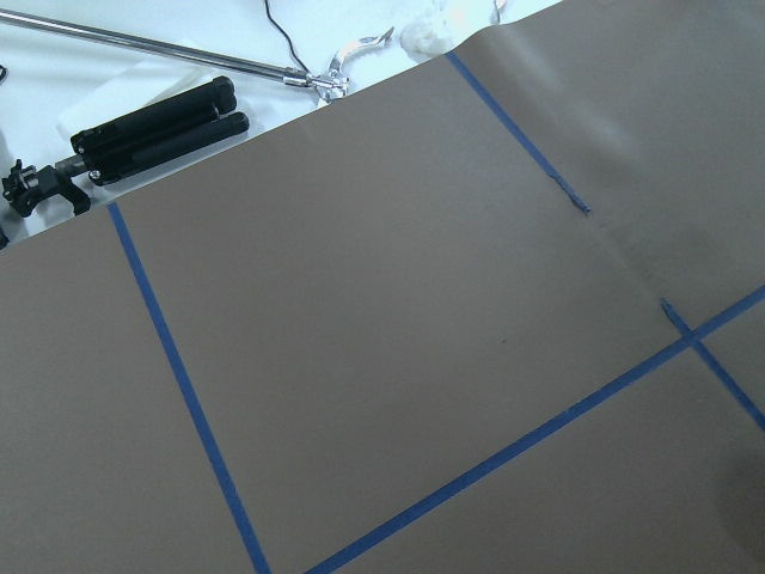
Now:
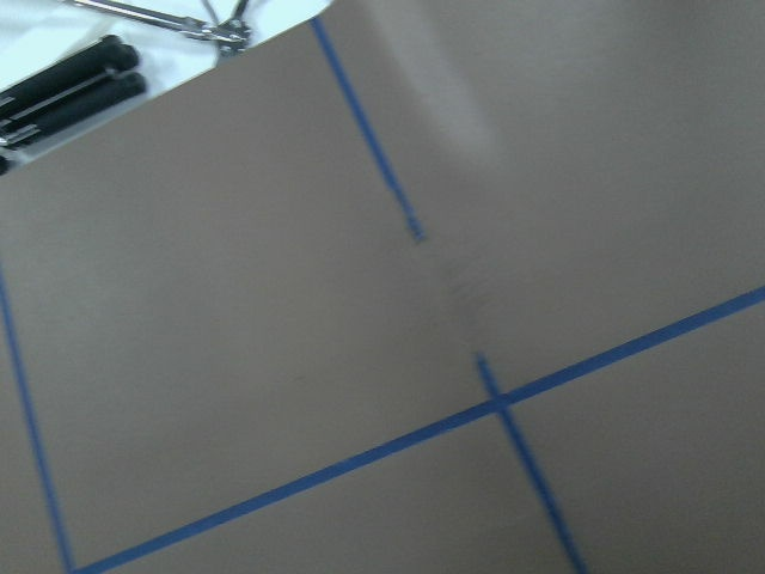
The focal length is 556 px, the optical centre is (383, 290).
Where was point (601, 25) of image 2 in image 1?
[582, 97]
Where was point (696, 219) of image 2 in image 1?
[692, 230]
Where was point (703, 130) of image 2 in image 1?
[677, 167]
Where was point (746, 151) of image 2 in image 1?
[712, 180]
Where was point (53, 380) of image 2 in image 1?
[65, 438]
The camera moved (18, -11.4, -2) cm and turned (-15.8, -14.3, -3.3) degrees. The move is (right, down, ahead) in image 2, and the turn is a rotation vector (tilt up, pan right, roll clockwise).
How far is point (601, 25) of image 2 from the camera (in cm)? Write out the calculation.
Match in image 1: (582, 97)
Lens distortion: small
With the camera's turn undone = (582, 97) rotated by (15.8, 14.3, 3.3) degrees = (831, -127)
Disparity in x = 831 - 601 = 230 px
Pixels from centre = 831 - 383 = 448 px
Depth = (focal length · move right - pixels from centre · move ahead) / disparity = (556 · 18 - 448 · (-2)) / 230 = (10008 - (-896)) / 230 = 10904 / 230 = 47.4 cm
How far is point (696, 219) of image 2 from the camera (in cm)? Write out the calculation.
Match in image 1: (692, 230)
Lens distortion: small
With the camera's turn undone = (692, 230) rotated by (15.8, 14.3, 3.3) degrees = (954, 62)
Disparity in x = 954 - 696 = 258 px
Pixels from centre = 954 - 383 = 571 px
Depth = (focal length · move right - pixels from centre · move ahead) / disparity = (556 · 18 - 571 · (-2)) / 258 = (10008 - (-1142)) / 258 = 11150 / 258 = 43.2 cm
